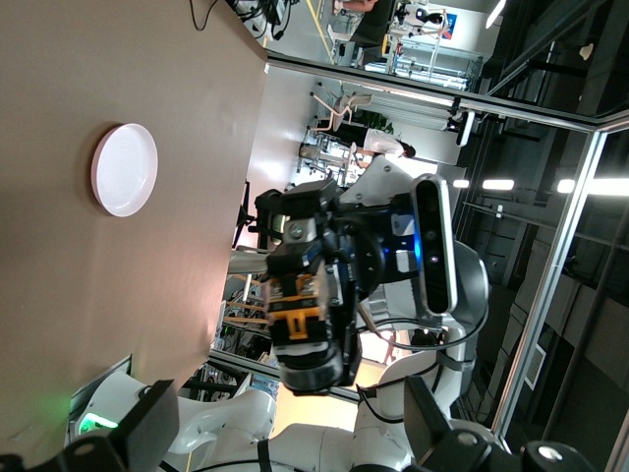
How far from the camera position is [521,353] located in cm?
127.9

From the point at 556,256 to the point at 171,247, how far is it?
3.867ft

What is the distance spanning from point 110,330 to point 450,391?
735 mm

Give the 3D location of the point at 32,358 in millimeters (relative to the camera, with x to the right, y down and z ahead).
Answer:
(-496, 206, 657)

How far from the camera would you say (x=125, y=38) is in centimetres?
68.7

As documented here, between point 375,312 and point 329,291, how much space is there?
0.247 feet

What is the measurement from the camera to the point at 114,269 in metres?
0.824

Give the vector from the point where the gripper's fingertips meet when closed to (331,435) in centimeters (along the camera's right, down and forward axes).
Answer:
(3.7, 31.1, 56.1)

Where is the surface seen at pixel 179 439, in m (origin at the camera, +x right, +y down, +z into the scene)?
(-0.296, 0.426, 0.809)

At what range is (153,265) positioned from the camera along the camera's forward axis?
982mm

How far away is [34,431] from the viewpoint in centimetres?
70.4

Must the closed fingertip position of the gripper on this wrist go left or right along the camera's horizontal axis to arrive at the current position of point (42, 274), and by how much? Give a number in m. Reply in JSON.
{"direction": "left", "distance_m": 0.452}

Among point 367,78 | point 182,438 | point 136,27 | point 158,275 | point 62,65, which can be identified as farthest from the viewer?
point 367,78

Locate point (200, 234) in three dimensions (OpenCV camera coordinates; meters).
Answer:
(-0.373, -0.018, 1.207)

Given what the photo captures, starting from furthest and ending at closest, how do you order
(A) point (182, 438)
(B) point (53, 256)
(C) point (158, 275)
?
1. (C) point (158, 275)
2. (A) point (182, 438)
3. (B) point (53, 256)

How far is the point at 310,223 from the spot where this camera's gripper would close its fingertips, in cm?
13.4

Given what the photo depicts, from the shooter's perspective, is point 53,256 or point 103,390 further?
point 103,390

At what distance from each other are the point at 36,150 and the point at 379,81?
1.046 metres

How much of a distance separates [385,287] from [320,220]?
85 millimetres

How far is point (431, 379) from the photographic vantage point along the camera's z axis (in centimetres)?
55.4

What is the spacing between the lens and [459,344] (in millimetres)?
452

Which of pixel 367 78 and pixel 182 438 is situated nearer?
pixel 182 438

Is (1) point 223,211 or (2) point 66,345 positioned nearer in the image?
(2) point 66,345

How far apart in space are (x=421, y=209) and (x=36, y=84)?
0.582 meters

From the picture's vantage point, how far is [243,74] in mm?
1231

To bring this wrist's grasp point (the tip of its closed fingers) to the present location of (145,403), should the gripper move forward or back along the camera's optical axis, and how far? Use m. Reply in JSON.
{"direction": "back", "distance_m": 0.036}

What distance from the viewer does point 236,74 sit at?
1181mm
